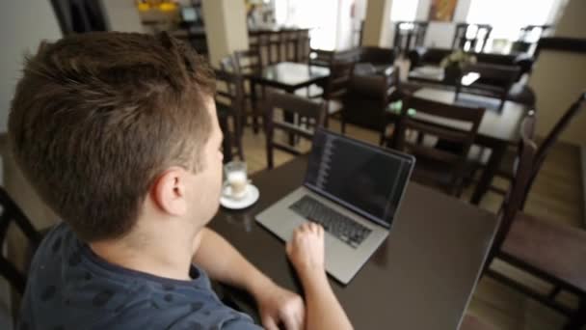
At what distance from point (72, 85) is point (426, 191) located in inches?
41.5

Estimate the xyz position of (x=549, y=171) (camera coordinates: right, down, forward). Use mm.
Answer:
(2468, 60, 2570)

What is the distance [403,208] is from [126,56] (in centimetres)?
88

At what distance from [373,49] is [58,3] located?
3908 millimetres

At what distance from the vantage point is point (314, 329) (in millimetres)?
549

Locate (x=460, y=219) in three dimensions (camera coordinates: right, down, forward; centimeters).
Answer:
(55, 18, 88)

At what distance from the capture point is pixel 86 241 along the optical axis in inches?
16.9

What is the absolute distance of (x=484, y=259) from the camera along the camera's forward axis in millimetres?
748

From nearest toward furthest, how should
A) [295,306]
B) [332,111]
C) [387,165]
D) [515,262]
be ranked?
[295,306] → [387,165] → [515,262] → [332,111]

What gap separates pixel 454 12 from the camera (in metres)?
7.27

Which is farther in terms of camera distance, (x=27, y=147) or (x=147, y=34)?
(x=147, y=34)

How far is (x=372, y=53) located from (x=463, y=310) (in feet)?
13.6

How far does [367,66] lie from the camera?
10.7 feet

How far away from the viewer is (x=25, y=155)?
38 cm

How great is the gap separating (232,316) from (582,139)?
13.3ft

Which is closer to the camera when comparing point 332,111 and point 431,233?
point 431,233

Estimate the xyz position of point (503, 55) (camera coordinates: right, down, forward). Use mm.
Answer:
(2717, -1411, 3451)

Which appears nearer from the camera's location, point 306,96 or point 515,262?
point 515,262

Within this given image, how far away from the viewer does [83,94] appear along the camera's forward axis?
336 mm

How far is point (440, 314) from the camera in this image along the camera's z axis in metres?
0.61

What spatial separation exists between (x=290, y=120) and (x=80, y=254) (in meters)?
2.48

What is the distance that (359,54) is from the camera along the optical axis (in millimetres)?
3975

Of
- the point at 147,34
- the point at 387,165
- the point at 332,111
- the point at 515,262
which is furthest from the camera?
the point at 332,111
